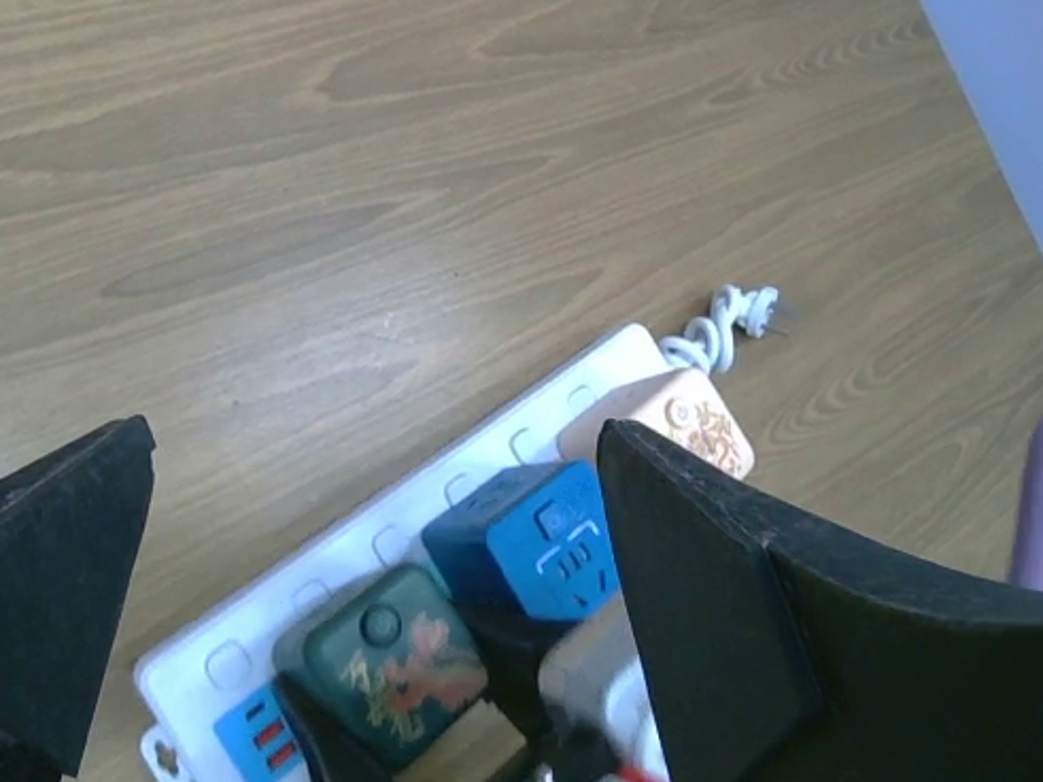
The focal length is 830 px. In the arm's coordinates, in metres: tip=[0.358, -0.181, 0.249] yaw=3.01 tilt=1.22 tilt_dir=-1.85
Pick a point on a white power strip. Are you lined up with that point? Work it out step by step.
White power strip: pixel (204, 670)
Spot straight below the gripper: (185, 533)
Offset right in the image ≈ 0.009 m
Offset up in the image ≈ -0.054 m
Image right, in the arm's axes = (cos(yaw), sin(yaw)) = (cos(3.01), sin(3.01)) = (-0.991, 0.131)
Image up, in the arm's axes = (-sin(yaw), cos(yaw)) = (-0.131, -0.991)
Move = offset right × image right + offset up × image up = 0.009 × (-0.991, 0.131) + (-0.054) × (-0.131, -0.991) = (-0.002, 0.055) m
Goal = tip + move = (0.358, -0.181) + (-0.002, 0.055) = (0.356, -0.126) m
Distance to move = √((-0.002)² + 0.055²) = 0.055 m
Lined up (within 0.02 m)? 0.055 ≥ 0.02, so no
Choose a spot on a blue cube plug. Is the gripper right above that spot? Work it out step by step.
Blue cube plug: pixel (521, 545)
Spot straight below the gripper: (185, 533)
Offset right in the image ≈ 0.123 m
Offset up in the image ≈ -0.007 m
Image right, in the arm's axes = (cos(yaw), sin(yaw)) = (cos(3.01), sin(3.01)) = (-0.991, 0.131)
Image up, in the arm's axes = (-sin(yaw), cos(yaw)) = (-0.131, -0.991)
Move = offset right × image right + offset up × image up = 0.123 × (-0.991, 0.131) + (-0.007) × (-0.131, -0.991) = (-0.121, 0.023) m
Goal = tip + move = (0.358, -0.181) + (-0.121, 0.023) = (0.237, -0.158) m
Distance to move = √((-0.121)² + 0.023²) = 0.123 m
Lined up (within 0.02 m)? 0.123 ≥ 0.02, so no
